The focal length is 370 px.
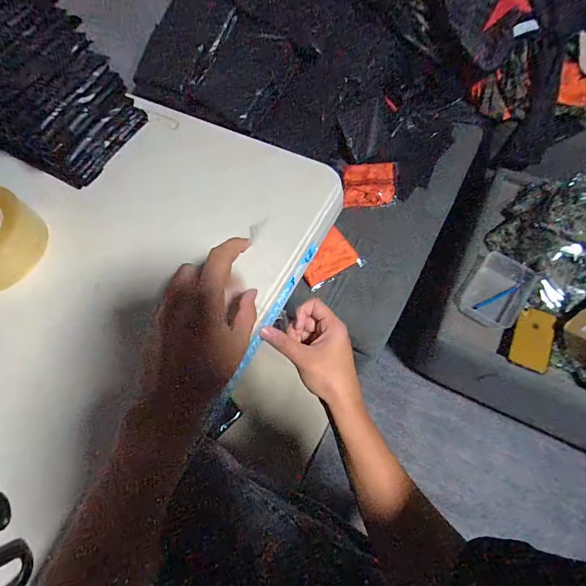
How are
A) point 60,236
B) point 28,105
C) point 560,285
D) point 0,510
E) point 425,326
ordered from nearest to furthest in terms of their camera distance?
point 0,510 → point 28,105 → point 60,236 → point 560,285 → point 425,326

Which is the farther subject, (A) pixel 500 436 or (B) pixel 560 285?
(A) pixel 500 436

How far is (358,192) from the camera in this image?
86.5 cm

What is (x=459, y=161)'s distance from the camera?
3.064ft

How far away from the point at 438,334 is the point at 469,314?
0.503 ft

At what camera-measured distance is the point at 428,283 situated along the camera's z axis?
95.2 cm

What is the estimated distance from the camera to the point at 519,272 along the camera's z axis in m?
0.866

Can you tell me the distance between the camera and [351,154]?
2.924 ft

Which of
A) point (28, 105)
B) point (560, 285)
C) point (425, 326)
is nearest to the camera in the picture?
point (28, 105)

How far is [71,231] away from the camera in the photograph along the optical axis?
479mm

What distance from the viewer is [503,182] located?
945 mm

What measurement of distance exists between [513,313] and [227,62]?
2.788 ft

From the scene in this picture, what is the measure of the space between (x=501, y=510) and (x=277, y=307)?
889 mm

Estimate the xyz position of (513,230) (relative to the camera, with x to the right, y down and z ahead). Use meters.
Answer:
(0.541, -0.154, 0.903)

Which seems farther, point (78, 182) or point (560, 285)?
point (560, 285)

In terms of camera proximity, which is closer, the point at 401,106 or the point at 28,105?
the point at 28,105

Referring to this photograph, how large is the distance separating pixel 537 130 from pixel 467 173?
20.6 cm

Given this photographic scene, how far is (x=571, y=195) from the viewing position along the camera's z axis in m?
0.865

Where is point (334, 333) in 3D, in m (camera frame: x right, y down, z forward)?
(0.048, 0.047, 0.425)

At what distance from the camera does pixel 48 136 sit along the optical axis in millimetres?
431

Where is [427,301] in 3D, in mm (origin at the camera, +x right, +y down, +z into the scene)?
(360, 22, 980)

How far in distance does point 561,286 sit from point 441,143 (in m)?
0.433

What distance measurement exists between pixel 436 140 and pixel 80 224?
0.816 metres
